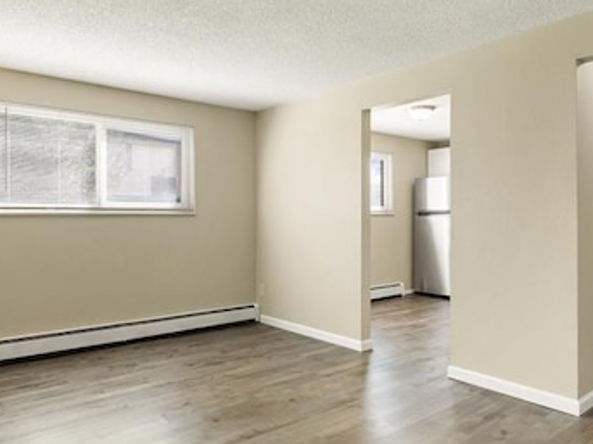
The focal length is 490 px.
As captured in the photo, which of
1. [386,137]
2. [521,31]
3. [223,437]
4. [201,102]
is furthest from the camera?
[386,137]

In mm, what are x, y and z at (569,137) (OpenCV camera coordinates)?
(1591, -492, 2886)

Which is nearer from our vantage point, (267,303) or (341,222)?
(341,222)

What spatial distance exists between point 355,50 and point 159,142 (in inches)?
90.7

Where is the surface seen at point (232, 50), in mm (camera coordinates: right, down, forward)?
(-451, -1207, 3482)

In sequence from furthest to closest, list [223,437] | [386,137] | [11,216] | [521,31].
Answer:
1. [386,137]
2. [11,216]
3. [521,31]
4. [223,437]

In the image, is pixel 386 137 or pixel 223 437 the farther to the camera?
pixel 386 137

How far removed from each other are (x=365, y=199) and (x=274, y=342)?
1.55 m

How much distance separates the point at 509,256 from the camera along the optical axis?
3.17 metres

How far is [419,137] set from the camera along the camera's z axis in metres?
7.44

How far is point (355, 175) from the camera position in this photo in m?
4.30

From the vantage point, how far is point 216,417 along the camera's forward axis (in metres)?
2.83

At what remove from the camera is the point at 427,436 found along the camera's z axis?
259 centimetres

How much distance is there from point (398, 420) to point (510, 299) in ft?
3.55

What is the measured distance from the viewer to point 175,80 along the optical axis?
13.8 feet

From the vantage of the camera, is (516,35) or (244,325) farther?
(244,325)

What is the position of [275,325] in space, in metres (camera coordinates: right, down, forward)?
(-0.22, 1.09, 5.14)

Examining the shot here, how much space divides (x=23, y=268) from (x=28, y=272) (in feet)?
0.16

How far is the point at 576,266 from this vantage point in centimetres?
287

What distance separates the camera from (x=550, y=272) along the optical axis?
9.78 ft

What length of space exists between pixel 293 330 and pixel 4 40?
3.42 metres

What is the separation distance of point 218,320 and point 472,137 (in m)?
3.08

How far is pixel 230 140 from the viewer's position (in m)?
5.26
